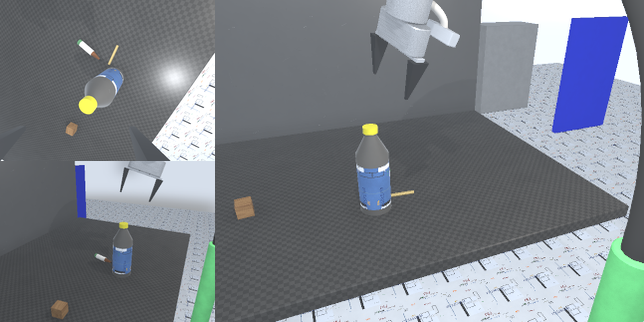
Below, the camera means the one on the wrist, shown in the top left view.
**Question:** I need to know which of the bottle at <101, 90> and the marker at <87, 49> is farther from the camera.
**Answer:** The marker sits farther back.

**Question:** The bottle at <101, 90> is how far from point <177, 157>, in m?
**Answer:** I get 1.606 metres.

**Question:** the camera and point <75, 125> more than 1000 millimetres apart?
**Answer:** no

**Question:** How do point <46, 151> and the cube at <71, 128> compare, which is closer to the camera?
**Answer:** The nearer one is the cube at <71, 128>.

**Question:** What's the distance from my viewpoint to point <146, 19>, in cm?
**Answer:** Close to 30.9 centimetres.

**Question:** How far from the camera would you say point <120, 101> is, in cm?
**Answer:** Roughly 39.9 centimetres.

